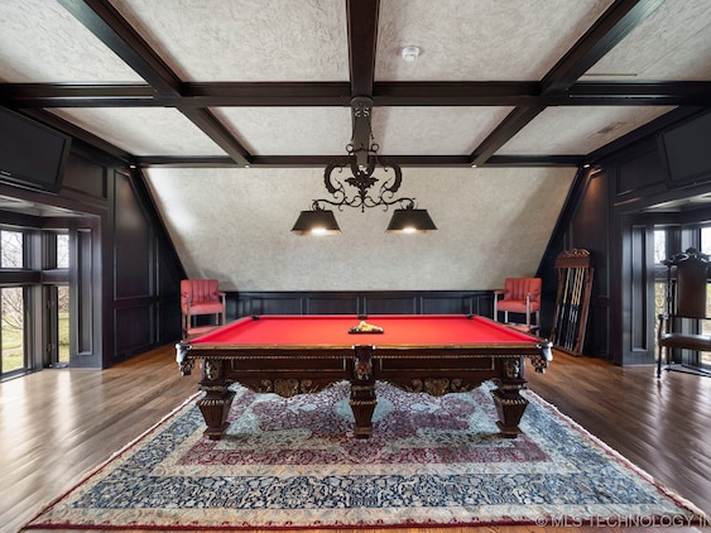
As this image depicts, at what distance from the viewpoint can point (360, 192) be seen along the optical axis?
2751 millimetres

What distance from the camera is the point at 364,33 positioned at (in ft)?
6.87

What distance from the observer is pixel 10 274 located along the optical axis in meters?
4.23

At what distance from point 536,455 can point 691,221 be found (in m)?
4.06

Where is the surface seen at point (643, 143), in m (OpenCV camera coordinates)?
(3.46, -1.48, 3.96)

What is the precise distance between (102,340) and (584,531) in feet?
17.5

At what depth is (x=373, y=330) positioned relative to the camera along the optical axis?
2863 mm

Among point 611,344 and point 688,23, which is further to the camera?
point 611,344

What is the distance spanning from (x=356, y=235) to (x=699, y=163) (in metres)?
4.15

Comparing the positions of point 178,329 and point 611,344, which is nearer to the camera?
point 611,344

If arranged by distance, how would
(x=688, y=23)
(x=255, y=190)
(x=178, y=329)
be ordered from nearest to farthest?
(x=688, y=23) < (x=255, y=190) < (x=178, y=329)

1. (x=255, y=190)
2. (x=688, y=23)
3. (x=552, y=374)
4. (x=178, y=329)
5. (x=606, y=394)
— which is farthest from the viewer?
(x=178, y=329)

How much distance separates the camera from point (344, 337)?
277 centimetres

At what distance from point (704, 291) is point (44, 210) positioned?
25.2 feet

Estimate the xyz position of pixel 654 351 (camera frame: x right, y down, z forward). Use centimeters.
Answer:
(407, 116, 446)

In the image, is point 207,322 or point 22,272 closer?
point 22,272

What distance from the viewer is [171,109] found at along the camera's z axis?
3373mm

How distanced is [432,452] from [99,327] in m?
4.52

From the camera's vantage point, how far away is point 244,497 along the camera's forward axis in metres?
1.94

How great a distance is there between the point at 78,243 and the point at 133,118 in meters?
2.06

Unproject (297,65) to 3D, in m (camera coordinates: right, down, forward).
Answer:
(-0.45, -1.56, 2.62)

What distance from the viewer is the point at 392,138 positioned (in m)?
3.98

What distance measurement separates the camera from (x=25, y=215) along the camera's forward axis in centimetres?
434
